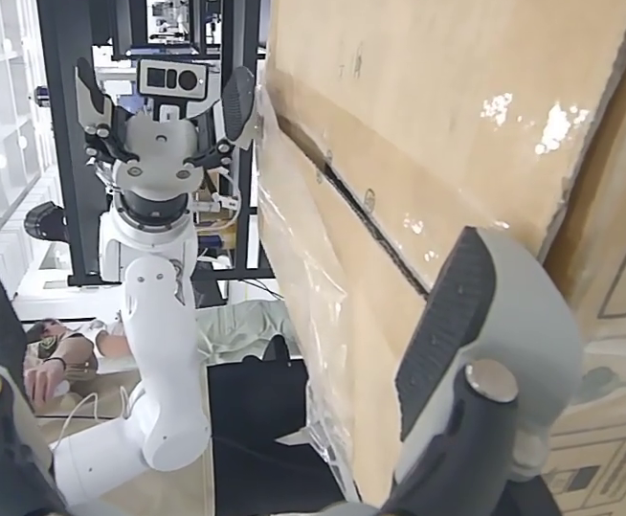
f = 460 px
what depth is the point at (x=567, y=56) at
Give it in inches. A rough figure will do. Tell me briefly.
The point at (x=567, y=56) sits about 4 in away.
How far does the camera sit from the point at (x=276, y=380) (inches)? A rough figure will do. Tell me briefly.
It's about 43 in away.
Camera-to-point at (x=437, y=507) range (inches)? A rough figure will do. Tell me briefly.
It's roughly 3 in from the lens.
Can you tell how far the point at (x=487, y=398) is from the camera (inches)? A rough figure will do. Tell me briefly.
Estimated at 3 in.
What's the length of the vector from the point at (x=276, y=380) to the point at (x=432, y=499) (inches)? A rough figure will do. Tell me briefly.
Looks like 42 in.
